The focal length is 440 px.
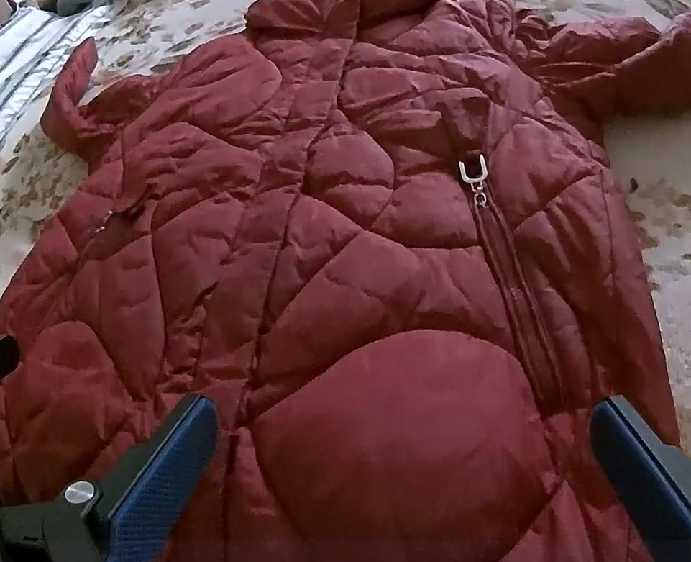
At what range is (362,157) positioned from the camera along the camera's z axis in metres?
0.299

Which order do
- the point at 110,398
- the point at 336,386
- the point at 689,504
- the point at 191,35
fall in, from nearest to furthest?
the point at 689,504 < the point at 336,386 < the point at 110,398 < the point at 191,35

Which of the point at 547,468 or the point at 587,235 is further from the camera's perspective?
the point at 587,235

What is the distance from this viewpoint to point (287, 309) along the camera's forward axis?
237 mm

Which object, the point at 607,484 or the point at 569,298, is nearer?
the point at 607,484

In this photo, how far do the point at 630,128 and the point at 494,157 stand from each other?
14.6cm

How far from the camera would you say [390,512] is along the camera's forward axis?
0.163 m

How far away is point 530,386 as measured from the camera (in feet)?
0.631

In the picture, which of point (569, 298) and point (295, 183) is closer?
point (569, 298)

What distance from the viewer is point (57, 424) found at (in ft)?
0.749

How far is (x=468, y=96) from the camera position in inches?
11.63

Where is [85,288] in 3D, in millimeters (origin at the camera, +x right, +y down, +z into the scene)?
(-199, 8, 296)

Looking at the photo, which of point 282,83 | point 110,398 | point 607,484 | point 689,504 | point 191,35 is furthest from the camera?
point 191,35

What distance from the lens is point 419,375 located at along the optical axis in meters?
0.198

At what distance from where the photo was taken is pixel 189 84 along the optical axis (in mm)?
422

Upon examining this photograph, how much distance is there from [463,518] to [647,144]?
12.29 inches

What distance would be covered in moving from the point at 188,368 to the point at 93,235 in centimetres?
17.9

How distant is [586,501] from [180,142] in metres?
0.386

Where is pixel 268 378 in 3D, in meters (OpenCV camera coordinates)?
(-0.040, 0.050, 0.221)

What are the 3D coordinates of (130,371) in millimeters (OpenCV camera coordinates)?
(-133, 55, 245)

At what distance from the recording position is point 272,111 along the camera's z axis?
14.06 inches

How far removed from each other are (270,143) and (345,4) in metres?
0.235

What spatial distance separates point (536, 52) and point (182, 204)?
0.317 metres
